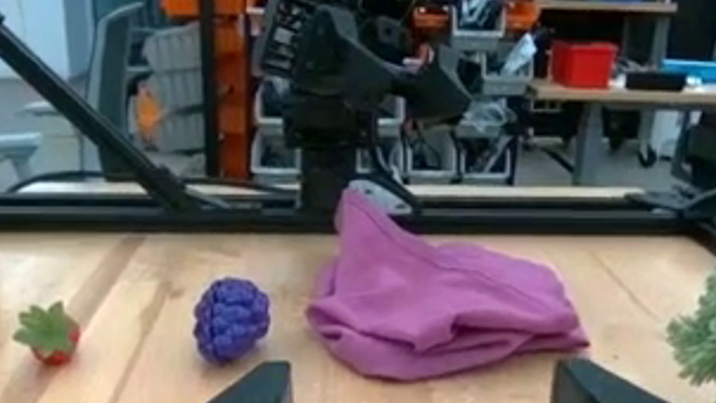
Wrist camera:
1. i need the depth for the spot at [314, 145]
736 mm
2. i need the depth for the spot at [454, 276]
578 mm
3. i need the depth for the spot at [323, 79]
557 mm
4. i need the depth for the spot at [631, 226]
798 mm
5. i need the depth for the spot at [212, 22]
3180 mm
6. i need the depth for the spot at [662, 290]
650 mm
